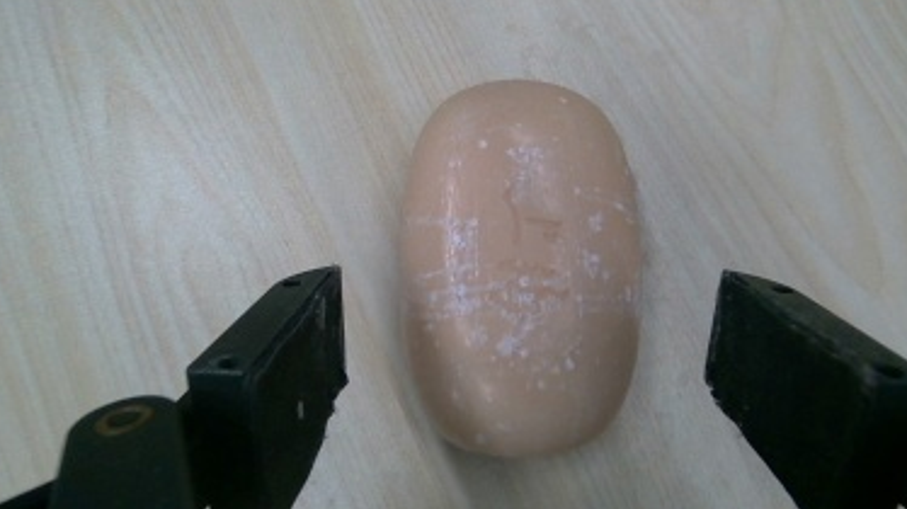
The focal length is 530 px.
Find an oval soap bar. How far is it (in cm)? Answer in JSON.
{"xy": [520, 236], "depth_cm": 12.0}
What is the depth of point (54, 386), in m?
0.136
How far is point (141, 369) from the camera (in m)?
0.138
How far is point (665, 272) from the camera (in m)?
0.147
